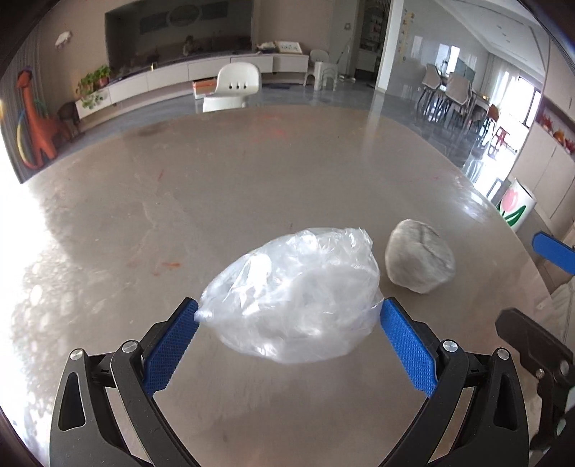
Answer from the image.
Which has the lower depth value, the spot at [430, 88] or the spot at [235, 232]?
The spot at [235, 232].
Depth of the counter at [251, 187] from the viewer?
21.5 centimetres.
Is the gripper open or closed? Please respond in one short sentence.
The gripper is open.
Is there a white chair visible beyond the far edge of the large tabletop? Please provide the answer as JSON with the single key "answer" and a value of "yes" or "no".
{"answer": "yes"}
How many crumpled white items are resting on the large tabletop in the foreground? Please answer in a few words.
Two crumpled items.
